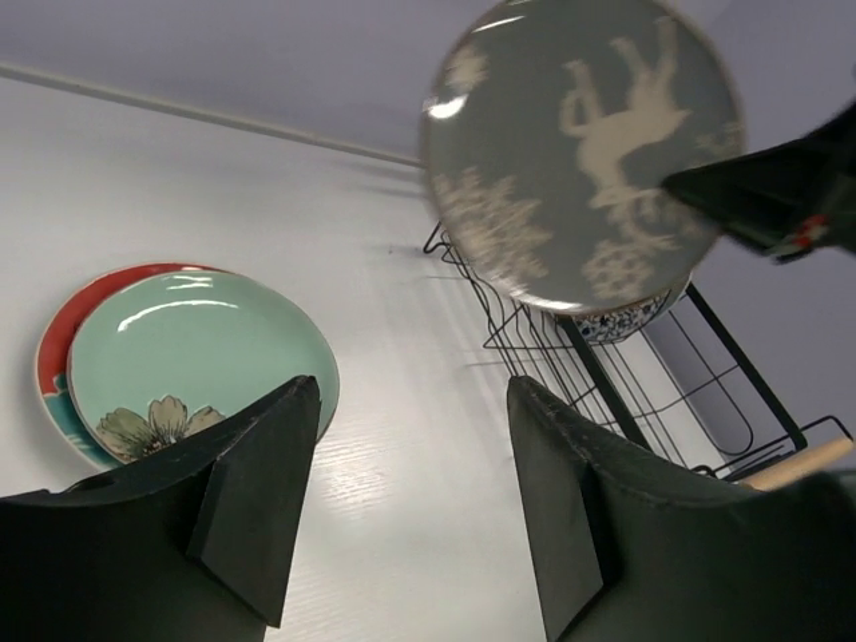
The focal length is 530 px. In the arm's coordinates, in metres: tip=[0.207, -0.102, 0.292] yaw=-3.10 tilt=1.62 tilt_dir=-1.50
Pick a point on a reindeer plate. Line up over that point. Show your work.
Reindeer plate: at (566, 106)
Where the gripper would land: (207, 615)
Gap right in the image ≈ 0.098 m
Gap up in the image ≈ 0.249 m
Image right, in the arm's axes = (cos(yaw), sin(yaw)) = (cos(-3.10), sin(-3.10)) = (-0.999, -0.042)
Image up, in the arm's axes = (-sin(yaw), cos(yaw)) = (0.042, -0.999)
Move = gap right × image right + gap up × image up = 0.098 × (-0.999, -0.042) + 0.249 × (0.042, -0.999) = (-0.087, -0.253) m
Target = tip + move = (0.207, -0.102) + (-0.087, -0.253) = (0.120, -0.355) m
Length of the move = √((-0.087)² + (-0.253)²) = 0.268 m
Already lined up (within 0.02 m)? 0.268 ≥ 0.02, so no
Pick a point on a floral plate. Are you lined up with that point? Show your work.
Floral plate: at (185, 347)
Where the gripper would land: (207, 615)
Gap right in the image ≈ -0.071 m
Gap up in the image ≈ 0.178 m
Image right, in the arm's axes = (cos(yaw), sin(yaw)) = (cos(-3.10), sin(-3.10)) = (-0.999, -0.042)
Image up, in the arm's axes = (-sin(yaw), cos(yaw)) = (0.042, -0.999)
Move = gap right × image right + gap up × image up = -0.071 × (-0.999, -0.042) + 0.178 × (0.042, -0.999) = (0.078, -0.175) m
Target = tip + move = (0.207, -0.102) + (0.078, -0.175) = (0.285, -0.277) m
Length of the move = √(0.078² + (-0.175)²) = 0.192 m
Lined up (within 0.02 m)? 0.192 ≥ 0.02, so no
